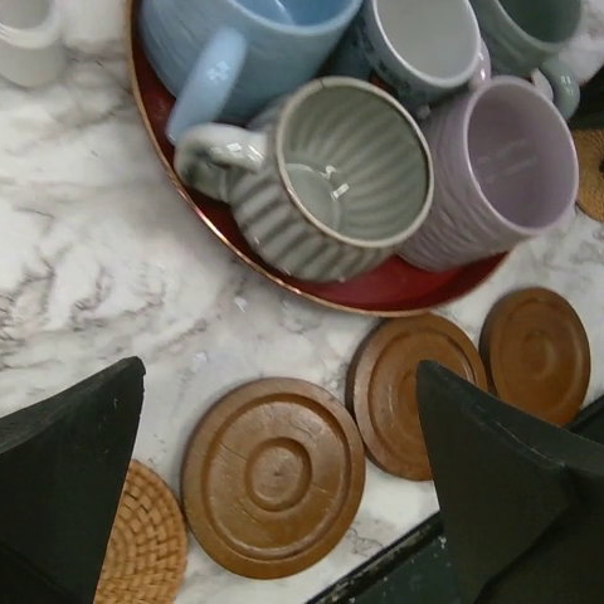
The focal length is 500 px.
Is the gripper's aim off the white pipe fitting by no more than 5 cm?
No.
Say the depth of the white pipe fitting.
Approx. 20.7 cm.
